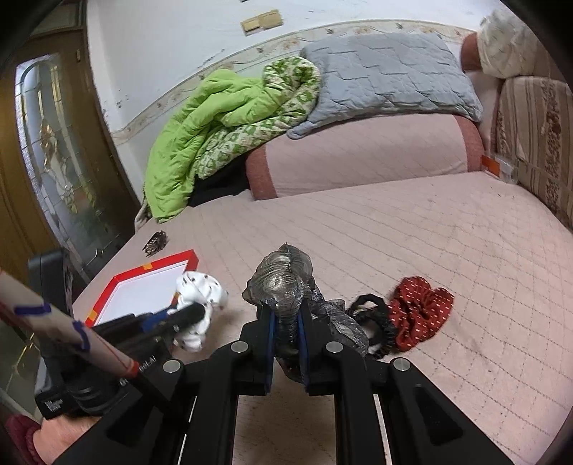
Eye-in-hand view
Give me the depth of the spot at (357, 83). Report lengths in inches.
19.2 inches
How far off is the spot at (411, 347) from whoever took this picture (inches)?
6.2 inches
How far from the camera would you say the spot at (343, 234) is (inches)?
15.4 inches
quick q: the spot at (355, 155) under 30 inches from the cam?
yep
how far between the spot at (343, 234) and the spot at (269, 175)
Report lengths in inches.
14.5 inches
